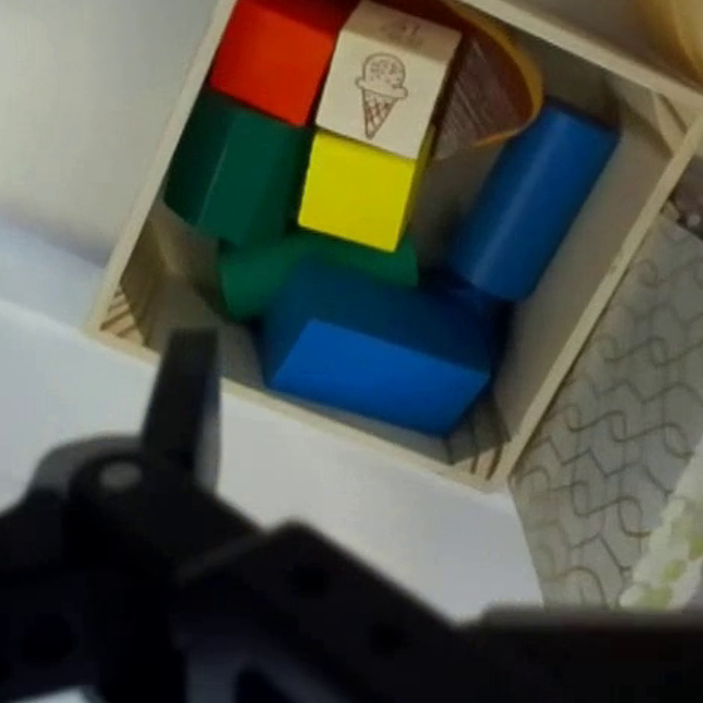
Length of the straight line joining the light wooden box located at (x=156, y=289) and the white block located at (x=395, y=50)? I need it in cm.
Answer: 10.0 cm
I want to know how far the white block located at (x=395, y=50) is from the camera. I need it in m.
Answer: 0.288 m
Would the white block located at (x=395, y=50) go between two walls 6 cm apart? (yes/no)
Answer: Yes
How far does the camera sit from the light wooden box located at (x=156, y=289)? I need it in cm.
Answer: 32.5 cm
